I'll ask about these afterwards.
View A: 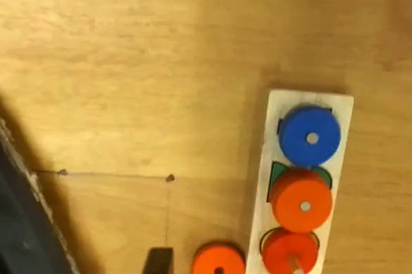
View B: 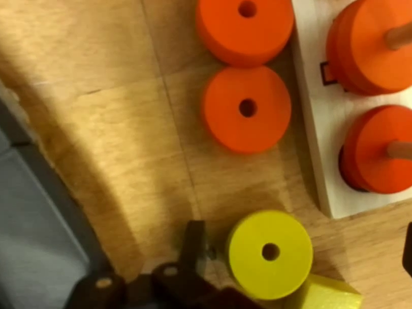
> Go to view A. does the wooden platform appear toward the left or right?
left
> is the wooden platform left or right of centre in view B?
right
